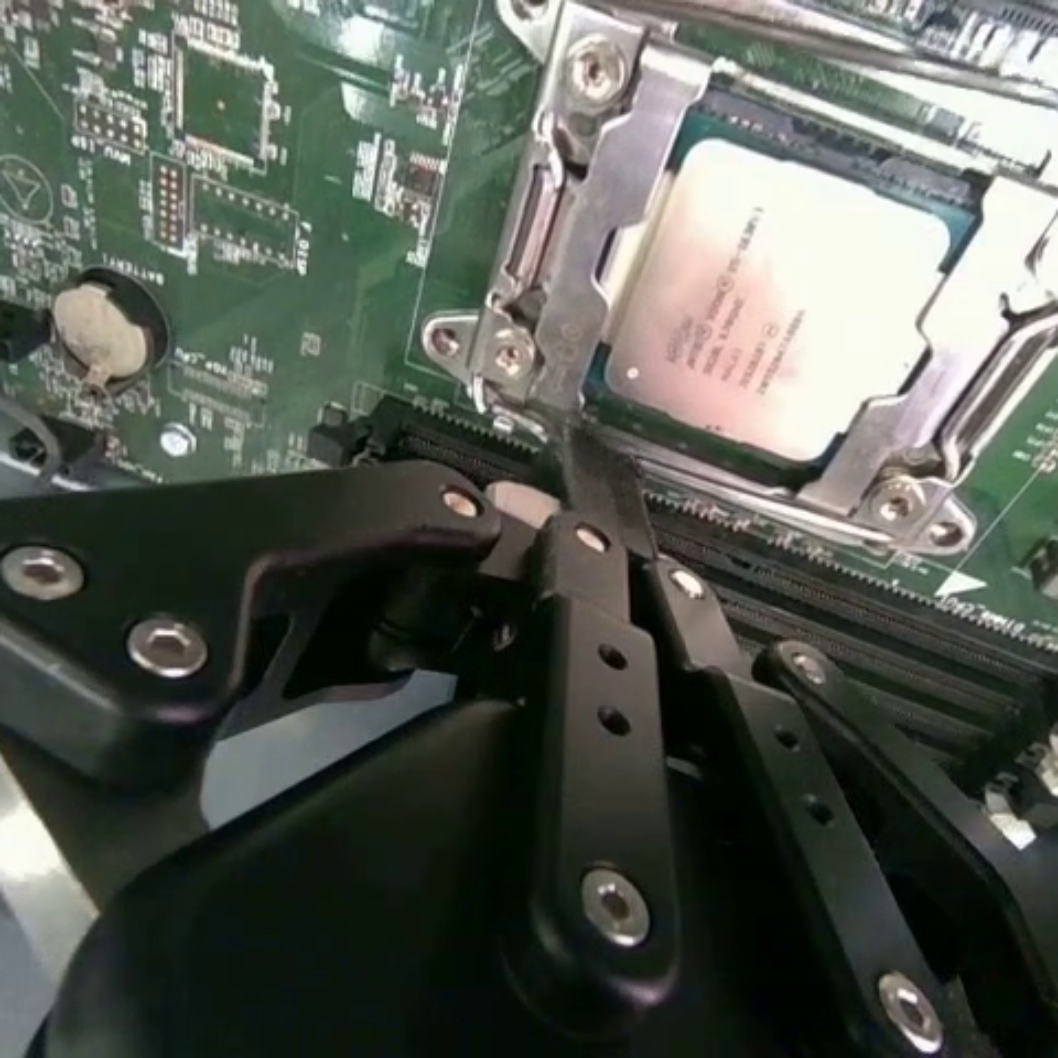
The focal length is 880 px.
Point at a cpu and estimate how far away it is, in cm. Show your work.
Position in the image: (792, 298)
Endpoints: (646, 251), (916, 364)
Size in the image = sqrt((916 - 646)^2 + (364 - 251)^2) = 293 px
Actual size: about 4.5 cm
Depth = focal length * actual size / size in the image = 880 * 4.5 / 293 = 13.5 cm
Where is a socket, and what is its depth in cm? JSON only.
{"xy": [583, 265], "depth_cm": 13.6}
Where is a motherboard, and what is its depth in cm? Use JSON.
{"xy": [243, 155], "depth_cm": 14.7}
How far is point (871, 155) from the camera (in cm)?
11.8
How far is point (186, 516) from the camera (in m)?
0.086
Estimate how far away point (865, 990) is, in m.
0.066
